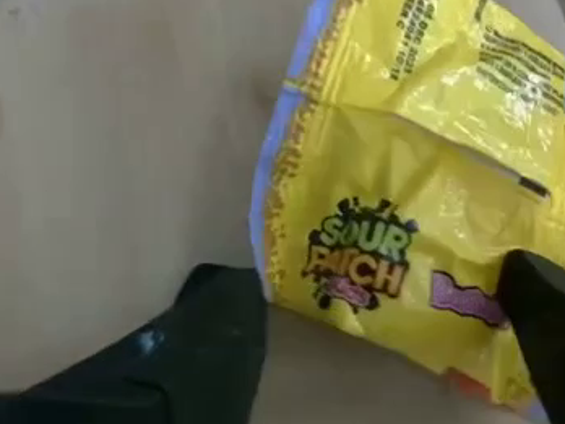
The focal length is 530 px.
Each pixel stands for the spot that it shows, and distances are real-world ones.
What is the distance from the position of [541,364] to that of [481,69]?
5.3 centimetres

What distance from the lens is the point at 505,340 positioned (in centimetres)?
9.4

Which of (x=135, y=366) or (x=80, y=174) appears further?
(x=80, y=174)

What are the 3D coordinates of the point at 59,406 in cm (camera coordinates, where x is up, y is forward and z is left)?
(-1.4, 4.1, 1.6)

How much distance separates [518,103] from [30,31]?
0.097m

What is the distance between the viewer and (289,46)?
0.373 ft

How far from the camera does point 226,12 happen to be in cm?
11.5

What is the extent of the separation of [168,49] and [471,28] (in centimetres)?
6.1

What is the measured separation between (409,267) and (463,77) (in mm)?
34

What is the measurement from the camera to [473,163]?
8.8cm

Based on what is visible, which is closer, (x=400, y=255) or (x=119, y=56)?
(x=400, y=255)

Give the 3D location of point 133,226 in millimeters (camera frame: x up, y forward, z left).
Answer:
(-3, 105, 28)

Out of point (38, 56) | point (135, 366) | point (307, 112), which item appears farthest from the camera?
point (38, 56)

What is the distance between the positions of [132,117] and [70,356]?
0.046 meters

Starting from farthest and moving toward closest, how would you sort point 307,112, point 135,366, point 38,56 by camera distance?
1. point 38,56
2. point 307,112
3. point 135,366

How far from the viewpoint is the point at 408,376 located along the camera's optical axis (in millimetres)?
100

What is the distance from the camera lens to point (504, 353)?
94 millimetres

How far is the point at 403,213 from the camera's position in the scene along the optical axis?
3.48 inches

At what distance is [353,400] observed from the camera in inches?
3.90

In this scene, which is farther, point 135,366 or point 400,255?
point 400,255

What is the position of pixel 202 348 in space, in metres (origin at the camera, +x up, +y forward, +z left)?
(-0.017, 0.070, 0.010)

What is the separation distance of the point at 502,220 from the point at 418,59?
32 mm

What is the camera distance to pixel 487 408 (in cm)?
9.9
